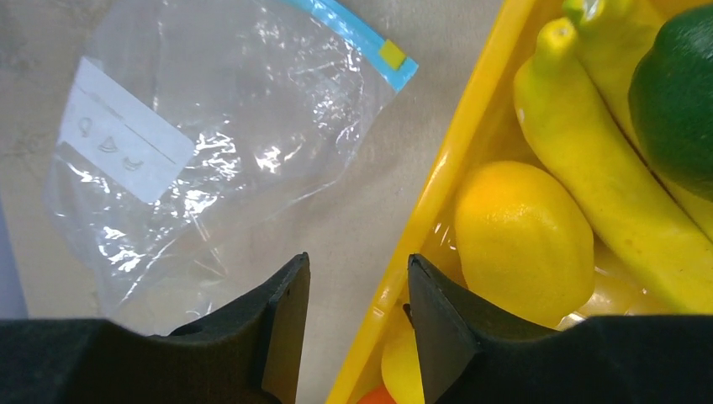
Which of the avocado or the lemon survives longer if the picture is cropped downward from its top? the lemon
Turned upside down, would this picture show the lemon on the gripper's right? no
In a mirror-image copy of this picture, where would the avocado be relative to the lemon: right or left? left
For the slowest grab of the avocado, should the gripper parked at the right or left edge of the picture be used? left
